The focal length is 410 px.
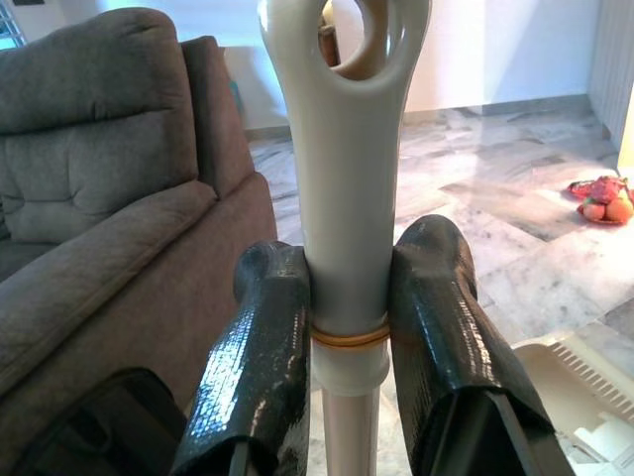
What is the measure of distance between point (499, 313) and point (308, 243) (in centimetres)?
114.4

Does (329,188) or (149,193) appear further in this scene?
(149,193)

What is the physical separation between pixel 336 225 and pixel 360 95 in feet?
0.086

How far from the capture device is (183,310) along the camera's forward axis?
2.897ft

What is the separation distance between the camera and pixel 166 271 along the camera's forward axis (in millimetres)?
846

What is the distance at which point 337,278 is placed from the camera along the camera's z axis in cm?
8.8

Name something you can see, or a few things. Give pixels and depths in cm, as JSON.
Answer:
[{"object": "broom handle", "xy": [346, 178], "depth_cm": 7.6}]

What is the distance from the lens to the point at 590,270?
1.169 meters

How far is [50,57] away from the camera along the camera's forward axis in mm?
891

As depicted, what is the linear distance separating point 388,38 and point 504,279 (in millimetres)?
1277

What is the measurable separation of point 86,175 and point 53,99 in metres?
0.180

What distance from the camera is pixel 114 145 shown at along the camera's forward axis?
35.47 inches

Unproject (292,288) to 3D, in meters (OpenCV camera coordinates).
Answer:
(-0.005, 0.010, 0.078)

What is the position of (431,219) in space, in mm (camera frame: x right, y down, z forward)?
(33, -5, 120)

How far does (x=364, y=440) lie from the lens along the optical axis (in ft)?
0.419

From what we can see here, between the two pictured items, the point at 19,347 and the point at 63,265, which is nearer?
the point at 19,347

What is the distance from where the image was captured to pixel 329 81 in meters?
0.066

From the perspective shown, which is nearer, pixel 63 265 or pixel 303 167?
pixel 303 167
